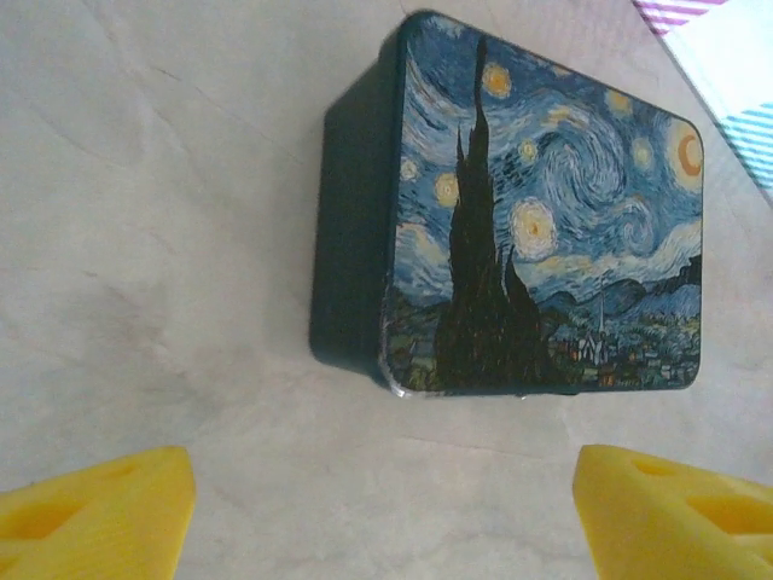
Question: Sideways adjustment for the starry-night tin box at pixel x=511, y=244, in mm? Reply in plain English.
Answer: The horizontal offset in the image from the tool tip to the starry-night tin box at pixel x=511, y=244 is 47 mm to the right.

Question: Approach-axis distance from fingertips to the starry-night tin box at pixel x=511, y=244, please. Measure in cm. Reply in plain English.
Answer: In the pointing direction, the distance still to close between the jaws and the starry-night tin box at pixel x=511, y=244 is 9.2 cm.

